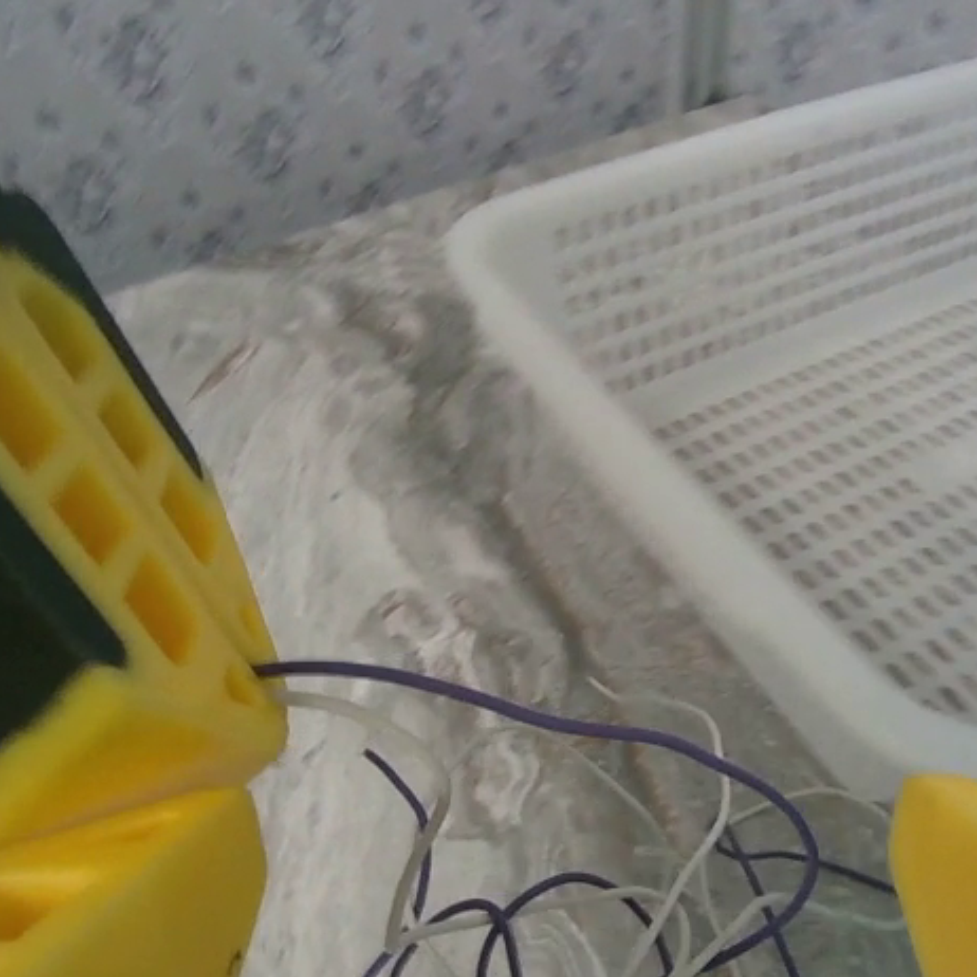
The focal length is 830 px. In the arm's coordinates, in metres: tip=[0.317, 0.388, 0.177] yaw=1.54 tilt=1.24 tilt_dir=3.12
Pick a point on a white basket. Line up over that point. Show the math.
White basket: pixel (887, 349)
Going straight down, the gripper lands: below the image
Error right in the image ≈ 0.151 m
Error up in the image ≈ 0.295 m
Image right, in the arm's axes = (cos(yaw), sin(yaw)) = (cos(1.54), sin(1.54)) = (0.031, 1.000)
Image up, in the arm's axes = (-sin(yaw), cos(yaw)) = (-1.000, 0.031)
Move = error right × image right + error up × image up = 0.151 × (0.031, 1.000) + 0.295 × (-1.000, 0.031) = (-0.290, 0.160) m
Goal = tip + move = (0.317, 0.388) + (-0.290, 0.160) = (0.027, 0.548) m
Distance to move = √((-0.290)² + 0.160²) = 0.331 m
Lined up already (within 0.02 m)? 0.331 ≥ 0.02, so no
